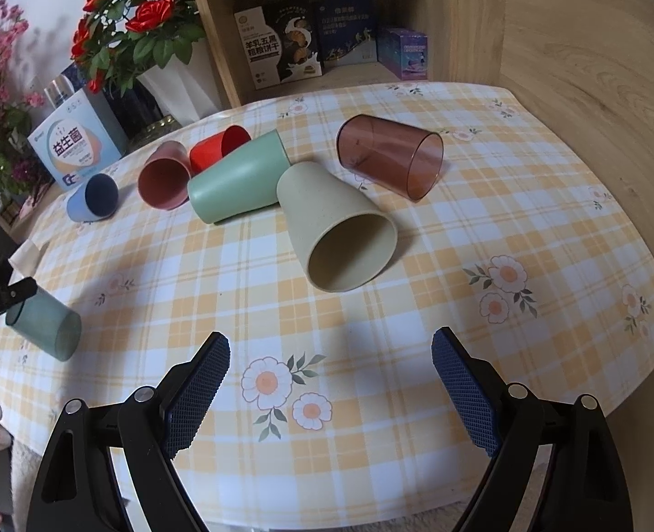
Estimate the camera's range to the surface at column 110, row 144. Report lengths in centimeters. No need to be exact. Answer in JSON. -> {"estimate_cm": 50}
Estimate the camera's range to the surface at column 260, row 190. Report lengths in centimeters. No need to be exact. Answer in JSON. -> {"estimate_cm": 25}
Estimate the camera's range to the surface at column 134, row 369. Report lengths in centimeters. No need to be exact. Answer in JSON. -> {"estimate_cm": 20}
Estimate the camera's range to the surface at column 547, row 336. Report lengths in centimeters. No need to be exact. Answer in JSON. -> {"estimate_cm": 17}
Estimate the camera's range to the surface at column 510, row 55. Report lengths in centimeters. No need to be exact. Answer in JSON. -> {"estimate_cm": 35}
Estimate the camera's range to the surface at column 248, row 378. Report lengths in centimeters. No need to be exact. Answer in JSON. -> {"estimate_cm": 19}
